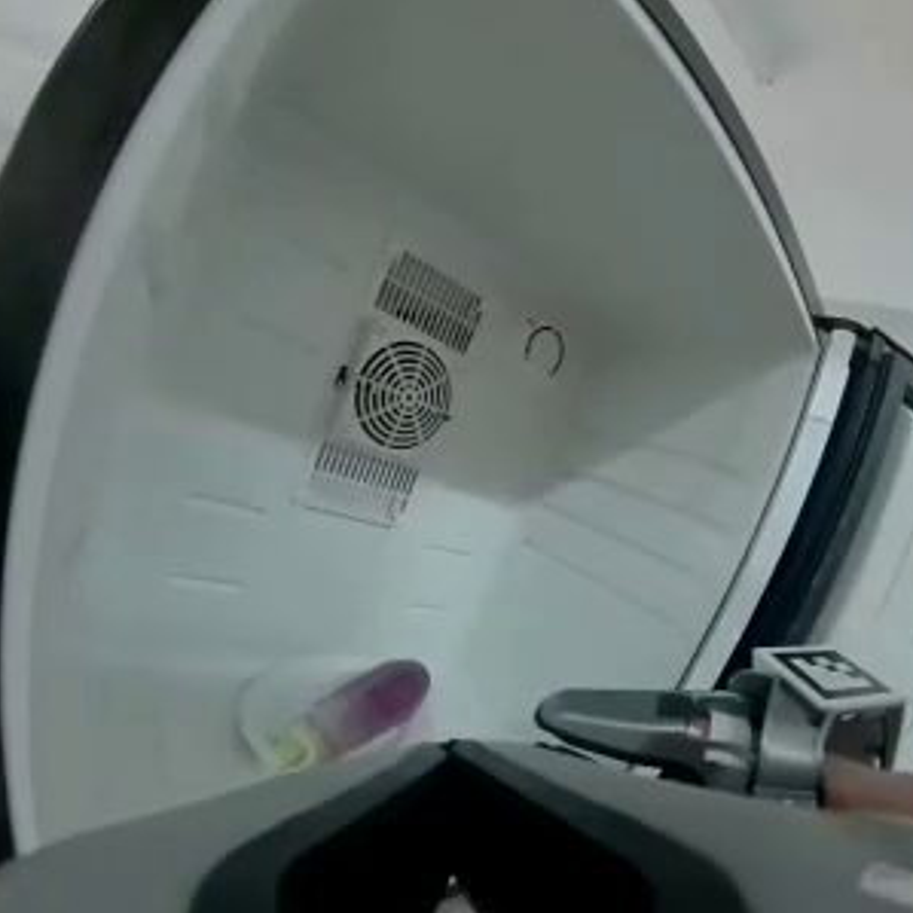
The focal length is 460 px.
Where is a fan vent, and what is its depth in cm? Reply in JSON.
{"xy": [404, 392], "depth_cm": 34.2}
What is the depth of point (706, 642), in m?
0.314
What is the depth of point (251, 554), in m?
0.339
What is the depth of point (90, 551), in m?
0.271
